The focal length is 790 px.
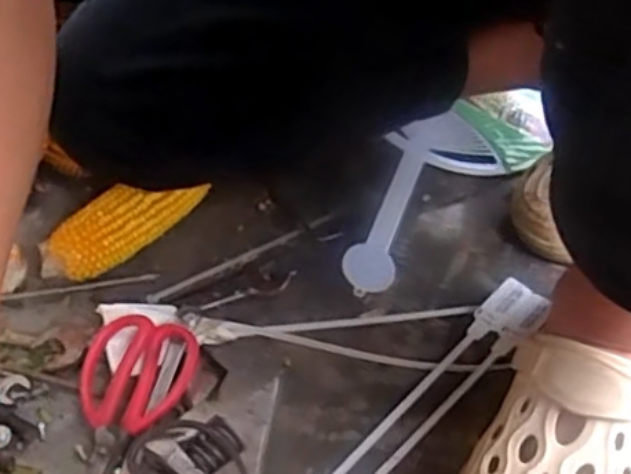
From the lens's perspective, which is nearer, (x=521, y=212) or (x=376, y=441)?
(x=376, y=441)

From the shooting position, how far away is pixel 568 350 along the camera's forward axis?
44.8 cm

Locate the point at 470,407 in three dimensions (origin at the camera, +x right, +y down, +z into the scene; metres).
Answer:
(0.108, 0.118, 0.538)

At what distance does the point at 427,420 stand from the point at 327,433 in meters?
0.070

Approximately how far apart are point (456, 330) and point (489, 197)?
0.161 m

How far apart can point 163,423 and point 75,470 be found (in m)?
0.070

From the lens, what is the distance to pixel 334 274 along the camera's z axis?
63.8 centimetres

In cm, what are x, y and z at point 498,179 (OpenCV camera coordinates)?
(16.3, -5.1, 70.1)

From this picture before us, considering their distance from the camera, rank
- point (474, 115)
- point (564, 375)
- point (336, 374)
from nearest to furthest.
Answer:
point (564, 375) < point (336, 374) < point (474, 115)

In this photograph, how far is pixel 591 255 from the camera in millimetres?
350

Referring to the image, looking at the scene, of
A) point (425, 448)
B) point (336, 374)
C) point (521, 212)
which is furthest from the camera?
point (521, 212)

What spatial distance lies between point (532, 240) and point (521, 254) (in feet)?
0.050

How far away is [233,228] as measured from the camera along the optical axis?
0.686 metres

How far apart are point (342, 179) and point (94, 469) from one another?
31.6cm

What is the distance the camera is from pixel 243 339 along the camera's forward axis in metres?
0.592

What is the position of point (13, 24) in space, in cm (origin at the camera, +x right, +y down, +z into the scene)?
(-12.0, -8.4, 32.5)

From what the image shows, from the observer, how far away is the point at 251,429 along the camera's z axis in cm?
51.5

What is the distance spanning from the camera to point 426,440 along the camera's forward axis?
51.7cm

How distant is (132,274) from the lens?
0.648 m

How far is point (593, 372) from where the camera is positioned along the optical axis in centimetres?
43.6

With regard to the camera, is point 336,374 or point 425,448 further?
point 336,374

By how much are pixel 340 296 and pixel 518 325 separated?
0.140 meters

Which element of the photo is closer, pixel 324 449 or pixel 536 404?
pixel 536 404
